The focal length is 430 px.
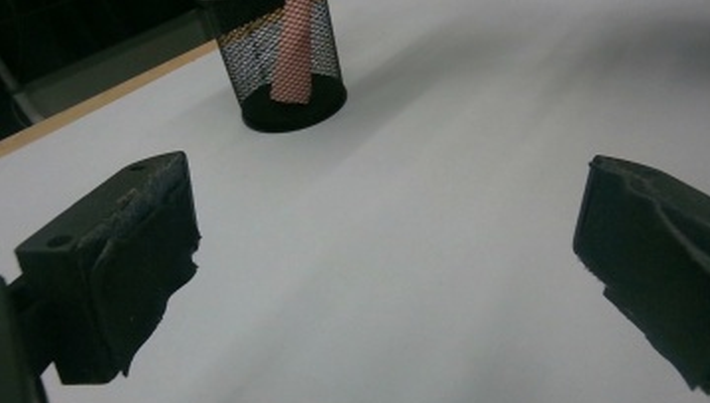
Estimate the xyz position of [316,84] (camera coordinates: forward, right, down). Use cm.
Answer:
(30.1, -2.7, -8.2)

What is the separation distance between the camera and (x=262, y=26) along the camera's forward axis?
0.866 feet

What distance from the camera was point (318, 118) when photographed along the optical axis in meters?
0.310

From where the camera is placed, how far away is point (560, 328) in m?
0.162

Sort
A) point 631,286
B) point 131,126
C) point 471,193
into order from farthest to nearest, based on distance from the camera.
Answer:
1. point 131,126
2. point 471,193
3. point 631,286

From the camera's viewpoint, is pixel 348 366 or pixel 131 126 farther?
pixel 131 126

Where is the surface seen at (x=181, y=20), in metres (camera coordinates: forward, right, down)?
(1.729, -0.708, -0.737)

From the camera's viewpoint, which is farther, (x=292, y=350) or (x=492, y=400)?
(x=292, y=350)

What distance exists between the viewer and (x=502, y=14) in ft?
1.369

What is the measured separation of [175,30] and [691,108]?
1.849 metres

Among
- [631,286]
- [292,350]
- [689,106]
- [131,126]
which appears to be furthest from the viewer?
[131,126]

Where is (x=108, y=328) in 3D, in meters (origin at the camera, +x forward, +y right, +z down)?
(0.068, -0.039, 0.020)

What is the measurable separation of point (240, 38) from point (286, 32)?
0.029 meters

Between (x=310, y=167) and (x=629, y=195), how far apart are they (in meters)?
0.210

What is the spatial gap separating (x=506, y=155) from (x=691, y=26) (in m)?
0.232

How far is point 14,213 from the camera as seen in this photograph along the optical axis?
28.5 cm

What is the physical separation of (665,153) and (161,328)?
268 mm

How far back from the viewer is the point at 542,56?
0.338 m

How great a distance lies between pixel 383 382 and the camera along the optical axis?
15.7 cm

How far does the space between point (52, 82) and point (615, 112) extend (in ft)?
5.670

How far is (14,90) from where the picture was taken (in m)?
1.347

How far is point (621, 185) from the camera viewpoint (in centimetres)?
8.0

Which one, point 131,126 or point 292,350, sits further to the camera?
point 131,126
